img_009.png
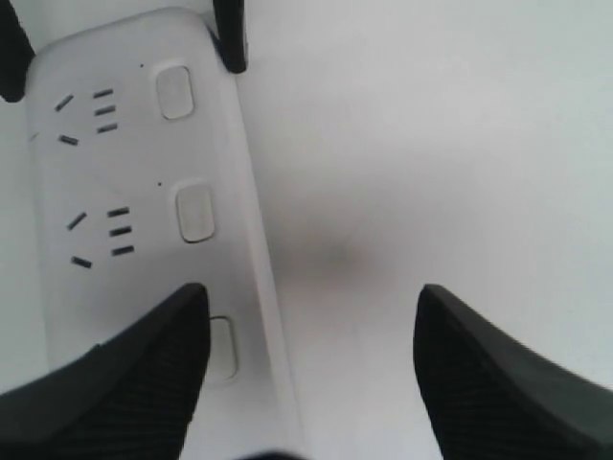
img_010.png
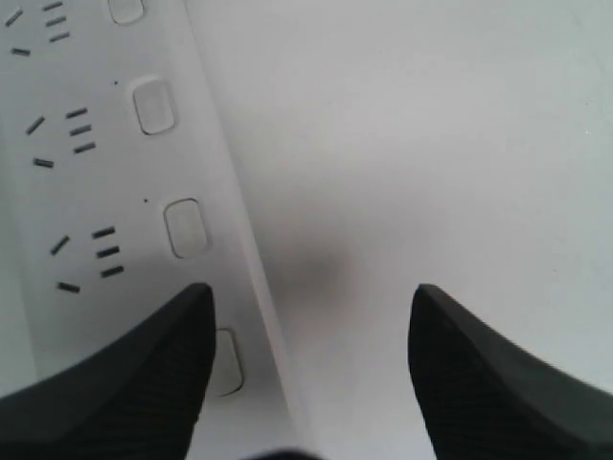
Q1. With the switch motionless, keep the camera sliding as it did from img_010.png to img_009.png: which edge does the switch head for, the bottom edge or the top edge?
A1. The bottom edge

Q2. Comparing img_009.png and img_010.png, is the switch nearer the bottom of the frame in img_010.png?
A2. No

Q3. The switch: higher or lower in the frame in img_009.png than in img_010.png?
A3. Lower

